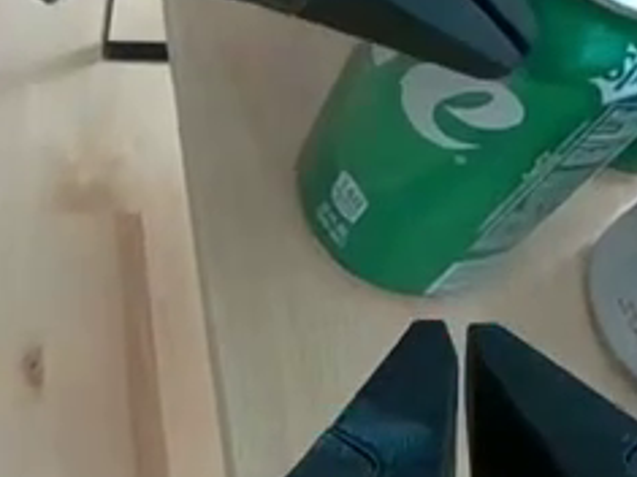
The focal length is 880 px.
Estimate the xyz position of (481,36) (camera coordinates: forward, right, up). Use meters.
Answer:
(0.140, 0.027, 0.033)

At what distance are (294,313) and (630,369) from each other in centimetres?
10.0

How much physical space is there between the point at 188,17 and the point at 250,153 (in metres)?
0.05

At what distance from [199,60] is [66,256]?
5.86 inches

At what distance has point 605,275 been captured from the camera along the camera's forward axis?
0.26 m

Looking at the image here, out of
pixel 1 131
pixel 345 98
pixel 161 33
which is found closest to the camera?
pixel 345 98

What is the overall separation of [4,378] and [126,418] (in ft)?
0.16

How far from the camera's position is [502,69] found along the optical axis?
0.14m

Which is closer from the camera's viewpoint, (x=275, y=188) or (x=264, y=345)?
(x=264, y=345)

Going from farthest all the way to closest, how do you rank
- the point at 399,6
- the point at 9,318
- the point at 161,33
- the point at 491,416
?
the point at 161,33 → the point at 9,318 → the point at 399,6 → the point at 491,416

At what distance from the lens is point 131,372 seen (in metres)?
0.37

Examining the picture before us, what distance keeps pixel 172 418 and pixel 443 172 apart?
20.9 cm

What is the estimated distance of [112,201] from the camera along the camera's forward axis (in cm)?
39.9

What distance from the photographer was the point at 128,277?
38.5 centimetres

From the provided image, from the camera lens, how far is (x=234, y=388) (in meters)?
0.23

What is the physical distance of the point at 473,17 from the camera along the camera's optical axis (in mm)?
139

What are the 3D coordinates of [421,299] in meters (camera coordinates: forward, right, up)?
(0.251, 0.030, -0.017)

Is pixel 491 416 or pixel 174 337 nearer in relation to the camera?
pixel 491 416

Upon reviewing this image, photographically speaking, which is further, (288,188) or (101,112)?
(101,112)

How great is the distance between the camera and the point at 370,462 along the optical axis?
0.230ft

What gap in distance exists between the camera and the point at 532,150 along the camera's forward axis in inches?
7.03

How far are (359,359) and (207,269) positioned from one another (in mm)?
47

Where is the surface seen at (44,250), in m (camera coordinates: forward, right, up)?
(0.381, -0.114, -0.005)
